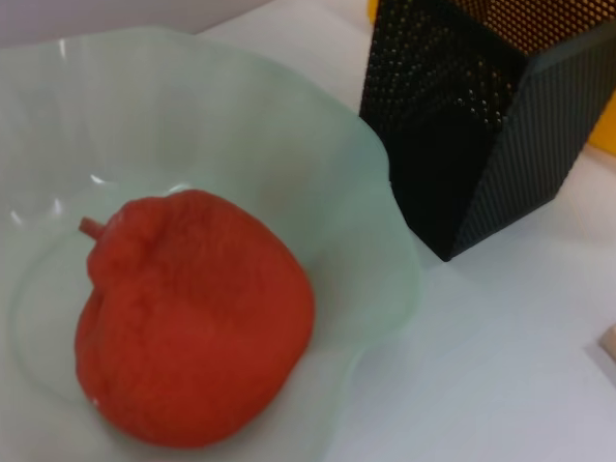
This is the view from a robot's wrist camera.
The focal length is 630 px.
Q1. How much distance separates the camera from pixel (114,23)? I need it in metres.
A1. 0.346 metres

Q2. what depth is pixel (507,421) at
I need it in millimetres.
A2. 250 millimetres

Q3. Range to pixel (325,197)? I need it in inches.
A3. 10.7 inches

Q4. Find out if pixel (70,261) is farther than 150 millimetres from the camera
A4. yes

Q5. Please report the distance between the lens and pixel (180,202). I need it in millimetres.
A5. 220 millimetres

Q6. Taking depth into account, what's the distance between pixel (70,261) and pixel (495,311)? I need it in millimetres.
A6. 190 millimetres

